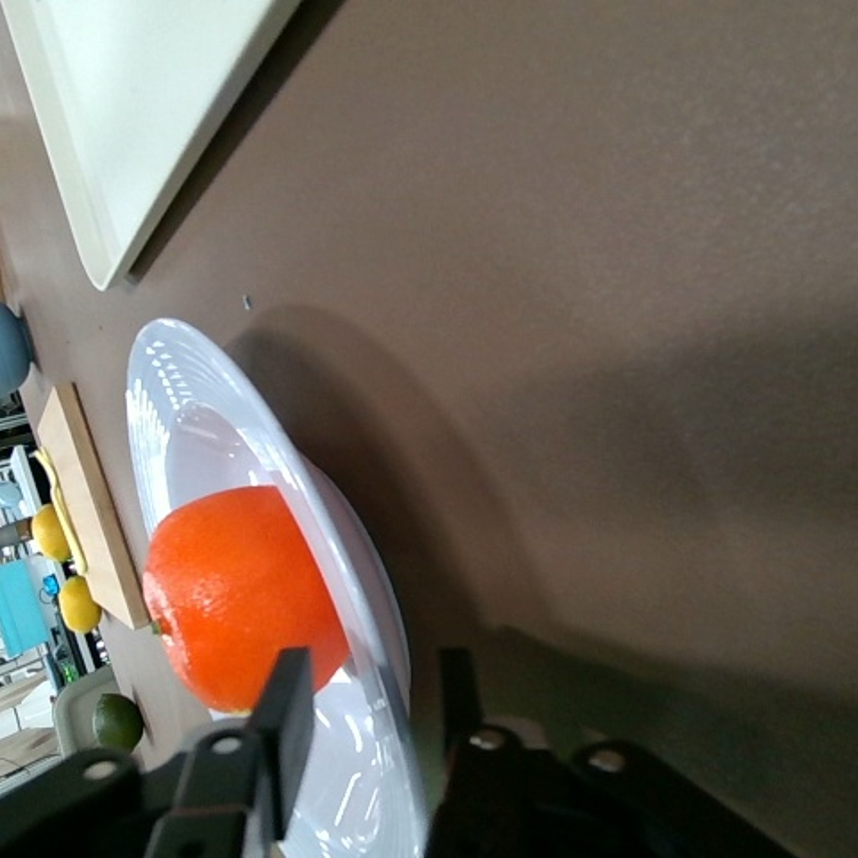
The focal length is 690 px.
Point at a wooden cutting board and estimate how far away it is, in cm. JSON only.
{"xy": [63, 429], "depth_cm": 67.2}
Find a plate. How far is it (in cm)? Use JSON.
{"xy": [206, 437], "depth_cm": 25.6}
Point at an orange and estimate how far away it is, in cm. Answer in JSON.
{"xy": [233, 581], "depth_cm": 19.1}
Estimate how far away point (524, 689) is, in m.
0.169
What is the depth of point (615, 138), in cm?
10.8
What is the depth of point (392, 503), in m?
0.198
